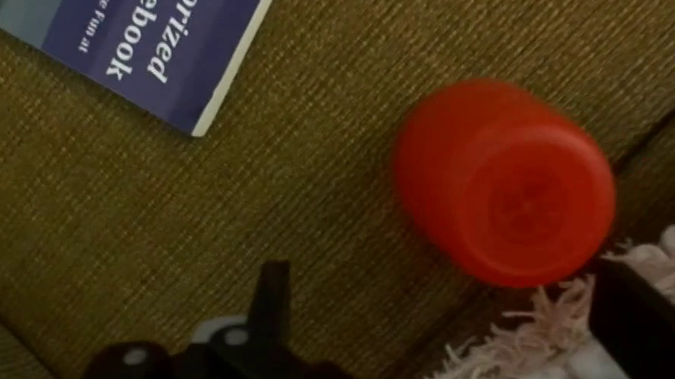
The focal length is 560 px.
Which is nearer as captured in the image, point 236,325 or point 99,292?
point 236,325

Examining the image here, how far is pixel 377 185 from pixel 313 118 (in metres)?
0.042

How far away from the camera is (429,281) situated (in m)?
0.261

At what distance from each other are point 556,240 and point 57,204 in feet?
0.757

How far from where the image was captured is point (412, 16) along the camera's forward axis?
248 mm

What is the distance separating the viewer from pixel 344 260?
26.2cm

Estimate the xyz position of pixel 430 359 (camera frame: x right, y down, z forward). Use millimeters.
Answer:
(44, 81, 262)

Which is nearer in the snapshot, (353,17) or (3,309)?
(353,17)

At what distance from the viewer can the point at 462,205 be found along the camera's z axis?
0.181 meters

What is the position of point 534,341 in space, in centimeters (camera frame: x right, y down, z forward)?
(8.1, 6.3, 23.0)

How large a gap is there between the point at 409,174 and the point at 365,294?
2.86 inches

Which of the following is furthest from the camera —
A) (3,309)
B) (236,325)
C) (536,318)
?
(3,309)

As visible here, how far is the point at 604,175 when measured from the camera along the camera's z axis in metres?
0.178

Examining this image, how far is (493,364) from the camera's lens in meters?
0.231

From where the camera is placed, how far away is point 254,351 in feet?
0.355

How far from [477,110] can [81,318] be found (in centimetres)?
21.8

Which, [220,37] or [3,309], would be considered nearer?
[220,37]

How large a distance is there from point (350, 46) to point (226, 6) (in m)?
0.057

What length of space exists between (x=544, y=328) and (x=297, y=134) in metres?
0.137

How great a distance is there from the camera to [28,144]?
0.911ft

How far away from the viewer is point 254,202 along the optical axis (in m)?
0.263

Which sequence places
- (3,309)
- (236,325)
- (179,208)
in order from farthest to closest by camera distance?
(3,309) > (179,208) > (236,325)

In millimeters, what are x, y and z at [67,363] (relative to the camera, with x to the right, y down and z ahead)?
(-141, 91, 286)
